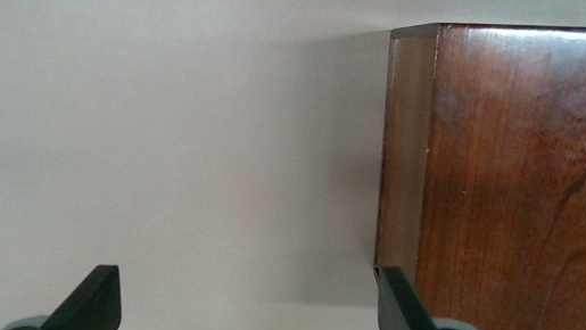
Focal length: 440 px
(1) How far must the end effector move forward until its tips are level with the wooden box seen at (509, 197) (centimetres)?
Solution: 23.7 cm
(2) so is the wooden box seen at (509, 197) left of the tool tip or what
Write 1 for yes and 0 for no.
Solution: 0
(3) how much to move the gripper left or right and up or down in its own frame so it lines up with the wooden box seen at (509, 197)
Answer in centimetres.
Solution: right: 22.4 cm; down: 2.7 cm
